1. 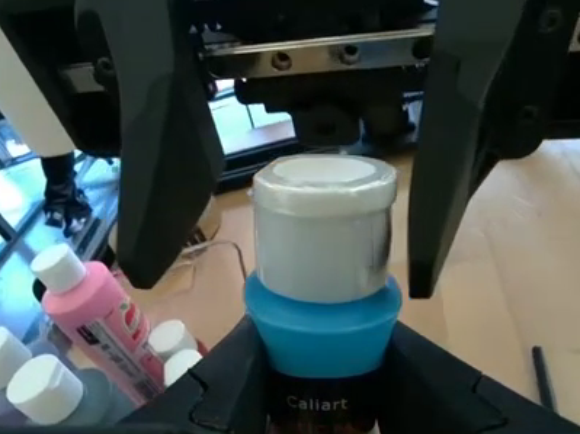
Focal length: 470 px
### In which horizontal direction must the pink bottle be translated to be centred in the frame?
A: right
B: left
A: right

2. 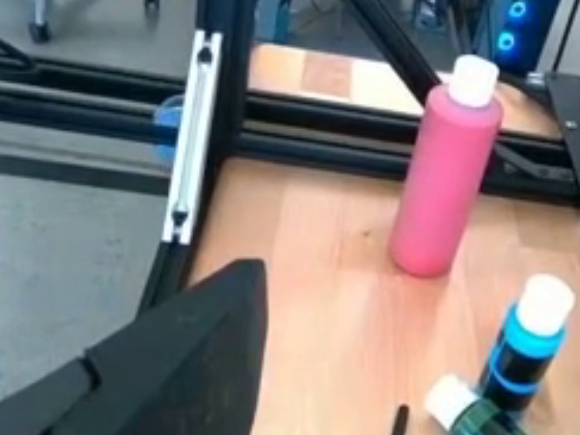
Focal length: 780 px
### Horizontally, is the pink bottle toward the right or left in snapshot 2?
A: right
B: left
A: right

